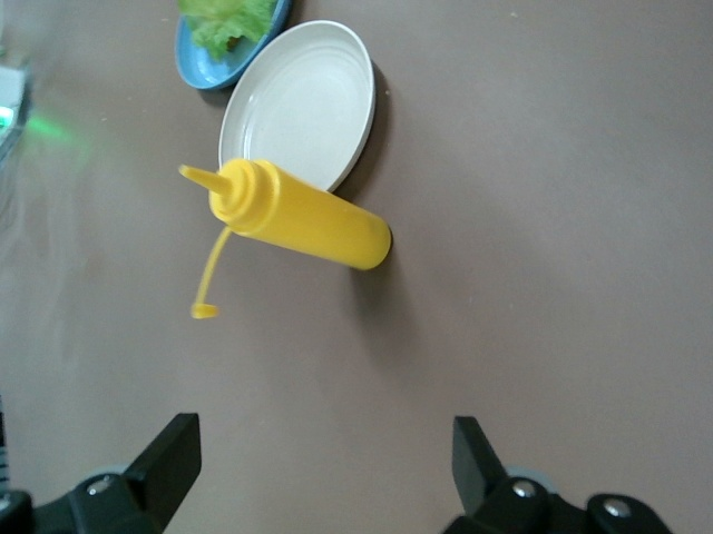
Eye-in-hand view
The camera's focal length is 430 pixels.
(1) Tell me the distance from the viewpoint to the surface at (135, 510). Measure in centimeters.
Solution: roughly 9.8 centimeters
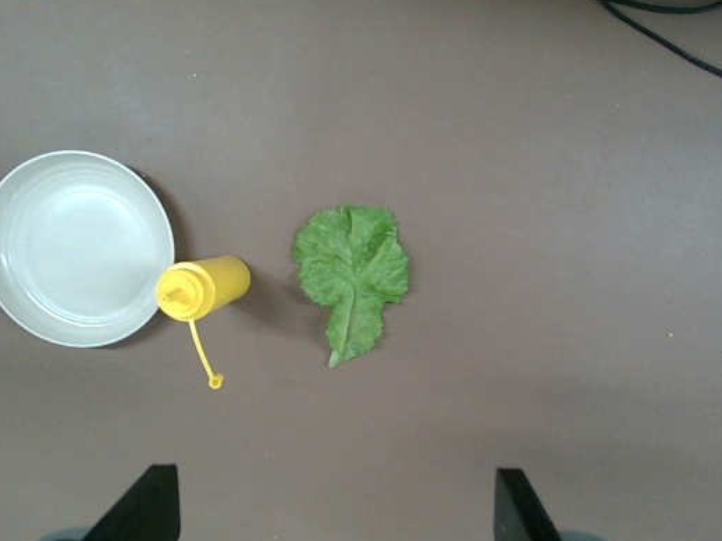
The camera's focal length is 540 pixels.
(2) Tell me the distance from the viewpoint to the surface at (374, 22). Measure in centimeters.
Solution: roughly 54.8 centimeters
